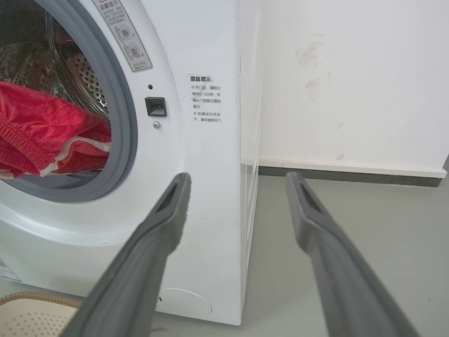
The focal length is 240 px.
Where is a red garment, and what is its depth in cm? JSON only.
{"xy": [31, 135], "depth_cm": 28.1}
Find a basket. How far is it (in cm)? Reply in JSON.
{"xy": [22, 320], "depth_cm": 43.8}
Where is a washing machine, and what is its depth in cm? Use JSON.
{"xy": [149, 56], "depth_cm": 24.9}
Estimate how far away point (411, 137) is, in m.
0.799
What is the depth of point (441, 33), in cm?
63.0
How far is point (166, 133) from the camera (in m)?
0.294
